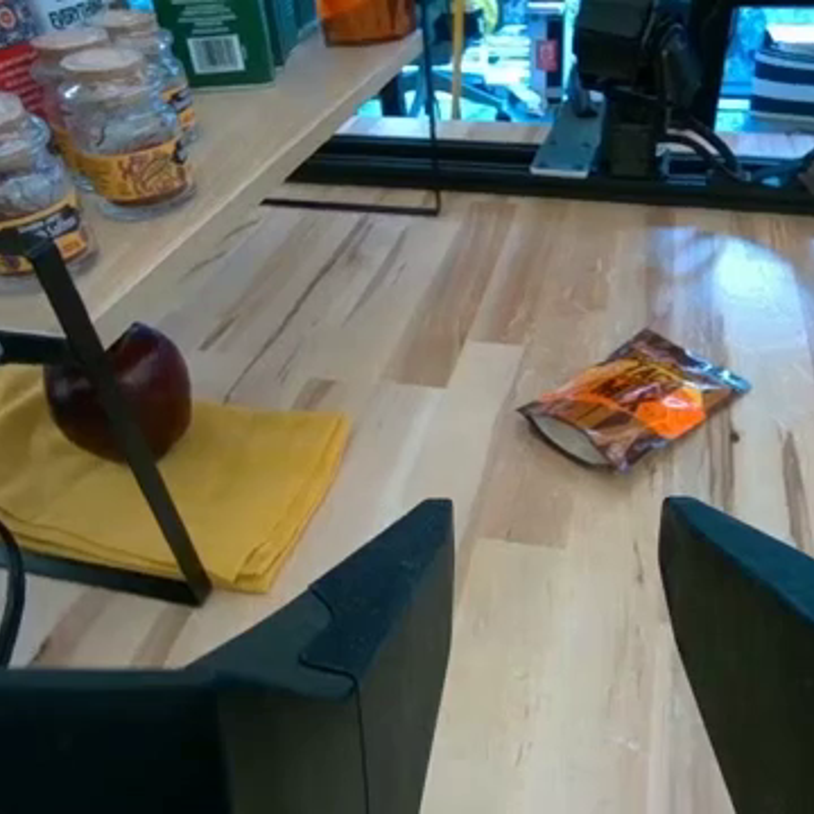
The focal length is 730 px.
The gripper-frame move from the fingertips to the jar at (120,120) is 149 millimeters left, 66 millimeters up and 208 millimeters forward.
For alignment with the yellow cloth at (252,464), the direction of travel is left.
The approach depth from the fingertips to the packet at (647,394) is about 301 millimeters.
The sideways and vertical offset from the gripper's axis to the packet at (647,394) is 86 millimeters right and 76 millimeters down.
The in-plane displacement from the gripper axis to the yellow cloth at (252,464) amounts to 132 millimeters left and 104 millimeters down.
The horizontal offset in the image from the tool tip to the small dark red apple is 175 millimeters left.
